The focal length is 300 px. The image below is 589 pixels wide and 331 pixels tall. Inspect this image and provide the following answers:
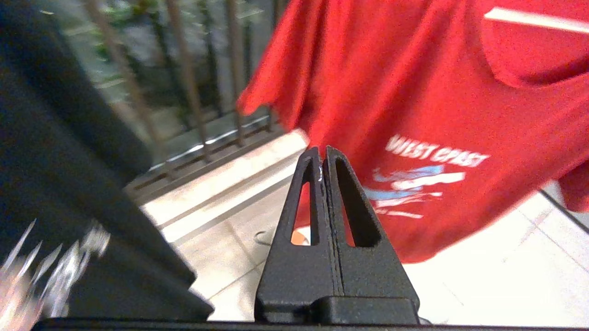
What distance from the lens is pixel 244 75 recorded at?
2.874 ft
